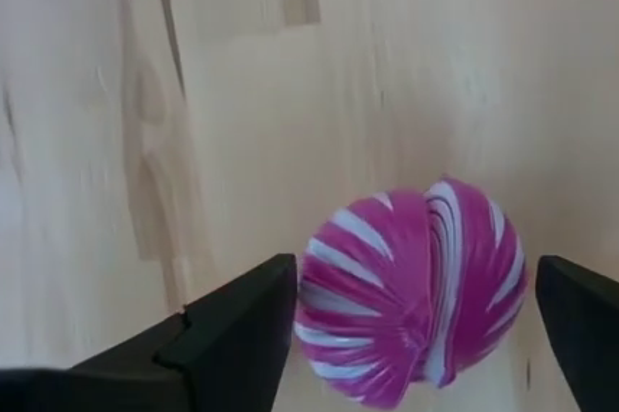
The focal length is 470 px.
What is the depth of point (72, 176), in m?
0.144
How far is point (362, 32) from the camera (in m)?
0.136
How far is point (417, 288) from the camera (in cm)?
9.6
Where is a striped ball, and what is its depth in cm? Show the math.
Position in the image: (411, 291)
Endpoints: (299, 338), (518, 241)
Apparent size = sqrt((518 - 299)^2 + (338 - 241)^2) = 240 px
Actual size ≈ 5.3 cm
Depth = focal length * actual size / apparent size = 470 * 5.3 / 240 = 10.4 cm
